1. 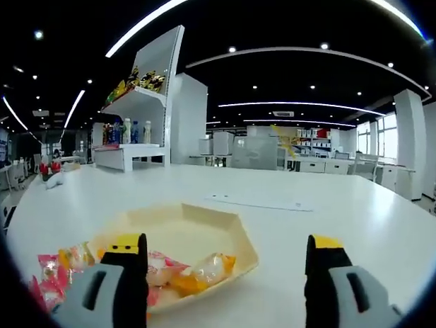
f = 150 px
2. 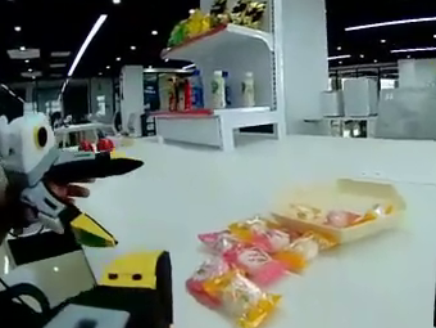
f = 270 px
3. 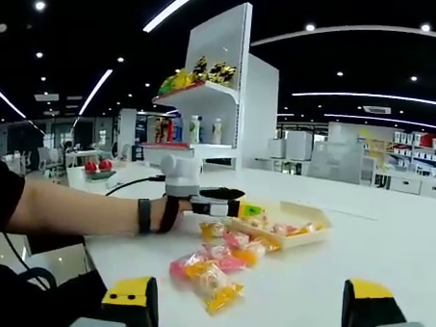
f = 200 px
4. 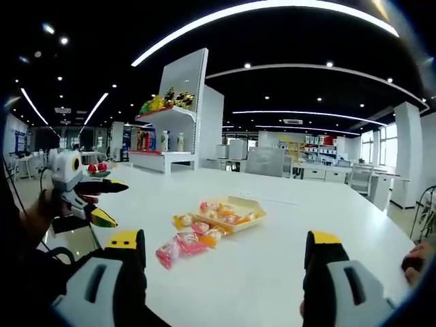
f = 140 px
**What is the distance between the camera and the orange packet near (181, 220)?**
0.34 m

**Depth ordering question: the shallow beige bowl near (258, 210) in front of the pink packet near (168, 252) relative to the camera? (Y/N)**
N

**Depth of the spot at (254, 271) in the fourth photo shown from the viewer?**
0.20 m

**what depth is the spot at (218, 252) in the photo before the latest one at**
0.27 m

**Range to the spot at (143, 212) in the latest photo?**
0.39 m

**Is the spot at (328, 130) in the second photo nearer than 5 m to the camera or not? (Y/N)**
Y

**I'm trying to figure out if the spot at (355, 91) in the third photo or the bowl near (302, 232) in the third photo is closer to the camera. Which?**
the bowl near (302, 232) in the third photo

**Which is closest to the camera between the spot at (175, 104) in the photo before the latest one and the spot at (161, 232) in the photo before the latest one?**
the spot at (161, 232) in the photo before the latest one

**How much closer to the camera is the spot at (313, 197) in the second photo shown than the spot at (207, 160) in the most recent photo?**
2.71 m

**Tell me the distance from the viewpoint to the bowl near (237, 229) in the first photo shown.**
0.20 m

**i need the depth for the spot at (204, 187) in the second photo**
0.65 m

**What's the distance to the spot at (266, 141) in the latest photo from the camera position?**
5.43 m

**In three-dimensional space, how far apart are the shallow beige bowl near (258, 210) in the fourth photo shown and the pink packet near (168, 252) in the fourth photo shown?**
0.30 m

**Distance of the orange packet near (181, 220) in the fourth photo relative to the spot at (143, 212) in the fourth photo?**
0.16 m

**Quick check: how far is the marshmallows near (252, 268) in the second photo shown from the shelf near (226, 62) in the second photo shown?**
1.35 m

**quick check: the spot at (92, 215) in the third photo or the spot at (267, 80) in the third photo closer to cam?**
the spot at (92, 215) in the third photo

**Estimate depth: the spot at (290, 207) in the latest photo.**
0.50 m

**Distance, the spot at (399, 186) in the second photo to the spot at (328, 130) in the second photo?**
2.51 m

